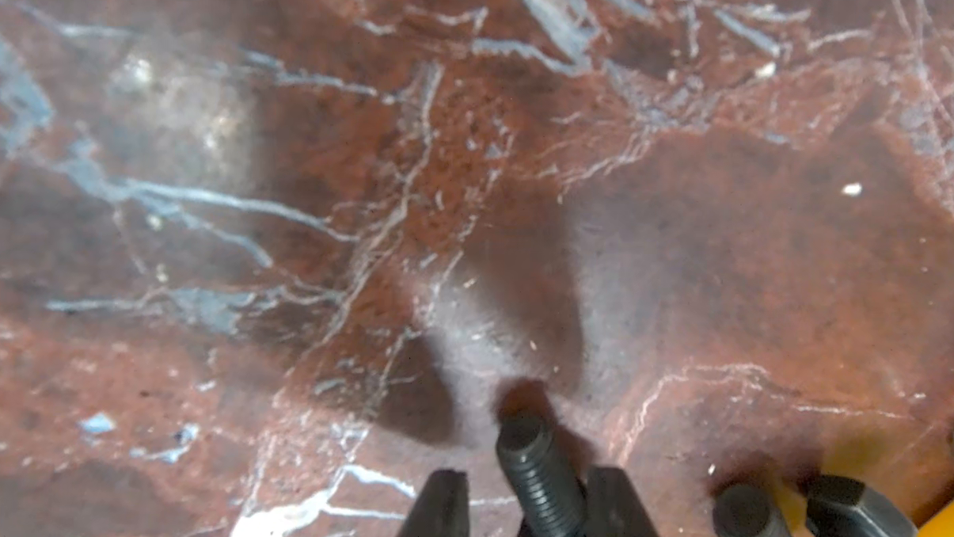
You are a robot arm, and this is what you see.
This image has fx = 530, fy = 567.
Q: How far apart are the jaw tips and the black bolt near column 543, row 496? I need it in centimeters. Leave out the unit.
A: 0.5
